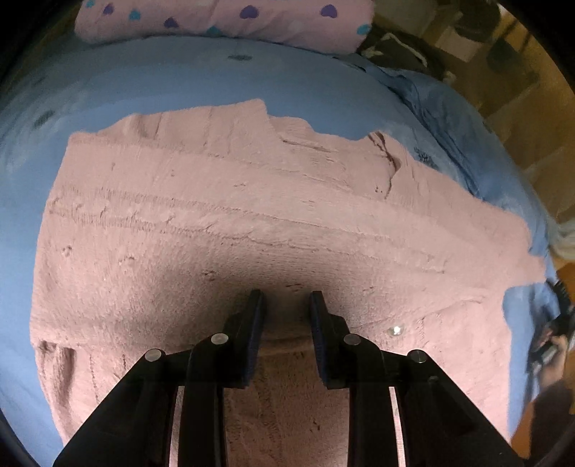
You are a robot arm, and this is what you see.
the blue bedsheet at x=215, y=72 camera depth: 9.9 inches
the blue bedsheet at x=215, y=72 → the pink knitted sweater at x=251, y=215 length: 10.7 inches
depth offset the spot at pixel x=300, y=183 relative to the spot at pixel x=288, y=370: 2.5 inches
camera depth of the pink knitted sweater at x=251, y=215: 5.8 inches
viewer distance to the spot at pixel x=220, y=249: 5.1 inches
nearer to lens (the spot at pixel x=366, y=134 / the spot at pixel x=133, y=283): The spot at pixel x=133, y=283
estimated depth of the spot at pixel x=240, y=426: 3.5 inches
the spot at pixel x=109, y=226 camera distance: 4.4 inches
